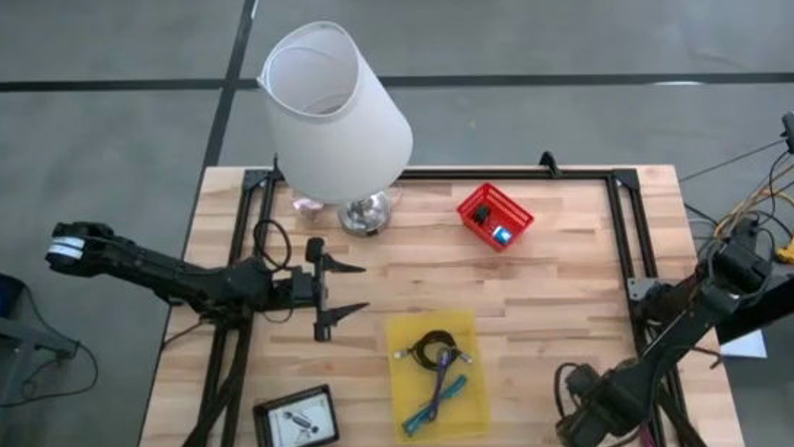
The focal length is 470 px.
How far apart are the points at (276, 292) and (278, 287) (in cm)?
1.1
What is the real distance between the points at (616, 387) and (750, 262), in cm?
25.9
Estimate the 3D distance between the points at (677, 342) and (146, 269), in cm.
82.1
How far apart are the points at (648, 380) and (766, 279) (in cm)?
21.8
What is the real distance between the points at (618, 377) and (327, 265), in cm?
50.3
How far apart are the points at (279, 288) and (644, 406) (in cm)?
60.9
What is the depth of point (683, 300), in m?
0.825
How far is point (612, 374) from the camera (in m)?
0.691
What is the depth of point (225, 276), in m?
0.753
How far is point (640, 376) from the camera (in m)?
0.664
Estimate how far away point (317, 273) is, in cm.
84.5
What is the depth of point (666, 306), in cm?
88.1
